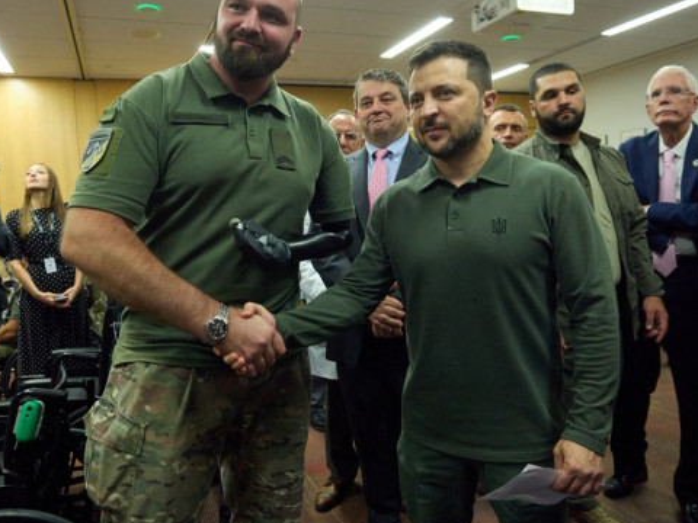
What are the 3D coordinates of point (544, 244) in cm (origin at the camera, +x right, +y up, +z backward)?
(45, 4, -119)

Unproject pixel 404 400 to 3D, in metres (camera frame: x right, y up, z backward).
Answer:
(0.14, -0.36, -1.35)

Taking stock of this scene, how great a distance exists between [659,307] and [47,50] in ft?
20.6

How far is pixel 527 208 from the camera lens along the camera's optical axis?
1.19m

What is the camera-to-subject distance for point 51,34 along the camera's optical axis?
5.03 m

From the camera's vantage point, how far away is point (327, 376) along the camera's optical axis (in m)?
2.44

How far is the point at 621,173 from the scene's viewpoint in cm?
216

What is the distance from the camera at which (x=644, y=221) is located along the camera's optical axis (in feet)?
7.00

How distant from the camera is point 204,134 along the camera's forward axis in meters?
1.09

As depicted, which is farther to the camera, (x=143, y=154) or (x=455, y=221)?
(x=455, y=221)

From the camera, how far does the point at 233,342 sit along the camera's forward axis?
1050mm

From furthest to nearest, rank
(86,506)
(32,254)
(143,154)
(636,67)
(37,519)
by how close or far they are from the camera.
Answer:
(636,67) → (32,254) → (86,506) → (37,519) → (143,154)

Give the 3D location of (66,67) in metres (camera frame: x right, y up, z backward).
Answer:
(-3.56, 2.45, -6.24)

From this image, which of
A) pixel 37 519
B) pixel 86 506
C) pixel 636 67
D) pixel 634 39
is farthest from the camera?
pixel 636 67

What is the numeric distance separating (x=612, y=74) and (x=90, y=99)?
777cm

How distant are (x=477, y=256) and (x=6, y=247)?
2331mm

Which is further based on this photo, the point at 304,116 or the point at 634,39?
the point at 634,39

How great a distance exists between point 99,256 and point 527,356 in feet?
3.14

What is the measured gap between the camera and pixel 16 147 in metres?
6.61

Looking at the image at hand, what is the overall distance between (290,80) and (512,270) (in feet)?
23.3

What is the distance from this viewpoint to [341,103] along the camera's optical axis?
817 cm

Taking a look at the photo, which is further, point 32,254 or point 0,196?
point 0,196

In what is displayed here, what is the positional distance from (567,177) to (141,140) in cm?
96
